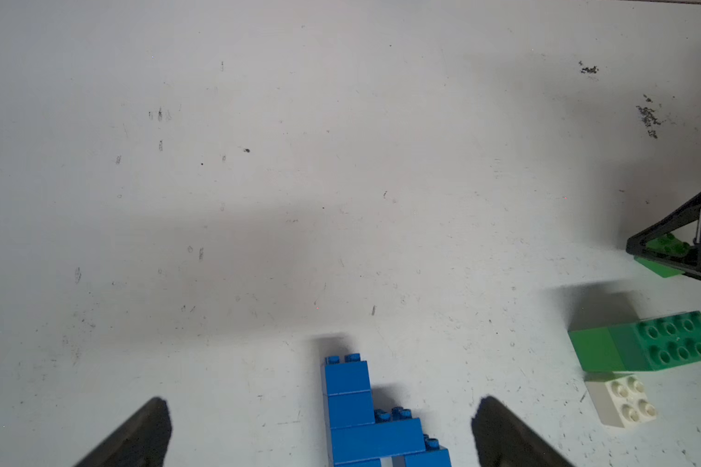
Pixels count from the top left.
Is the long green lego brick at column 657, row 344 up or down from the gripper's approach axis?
down
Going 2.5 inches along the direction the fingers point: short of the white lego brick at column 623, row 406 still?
Yes
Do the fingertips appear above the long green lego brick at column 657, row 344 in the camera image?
No
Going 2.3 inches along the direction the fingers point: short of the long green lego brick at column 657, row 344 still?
Yes
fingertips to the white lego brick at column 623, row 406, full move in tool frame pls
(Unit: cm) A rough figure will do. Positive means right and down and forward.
24, 14, 10
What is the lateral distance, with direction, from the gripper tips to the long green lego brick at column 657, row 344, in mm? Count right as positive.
246
